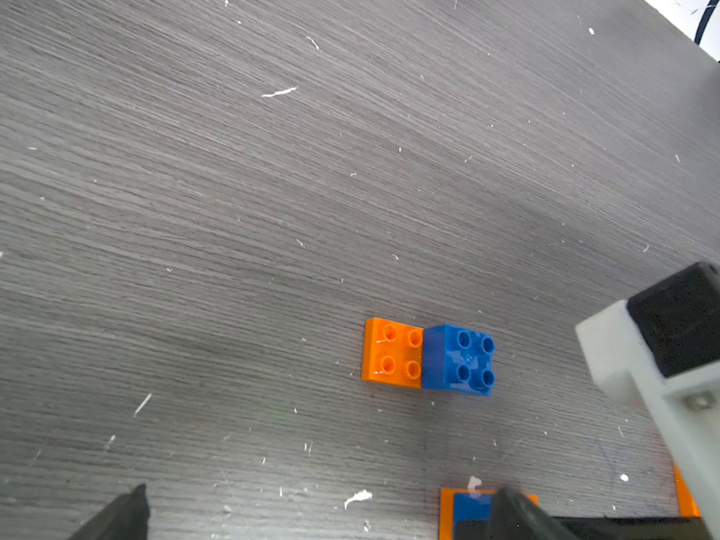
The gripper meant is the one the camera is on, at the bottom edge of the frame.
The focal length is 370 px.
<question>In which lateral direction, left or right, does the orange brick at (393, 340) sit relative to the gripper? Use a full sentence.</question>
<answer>From the hand's current position, the orange brick at (393, 340) is to the right.</answer>
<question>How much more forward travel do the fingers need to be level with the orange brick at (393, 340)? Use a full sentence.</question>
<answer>Moving straight along its axis, the tool tip reaches the level of the orange brick at (393, 340) after 0.110 m.</answer>
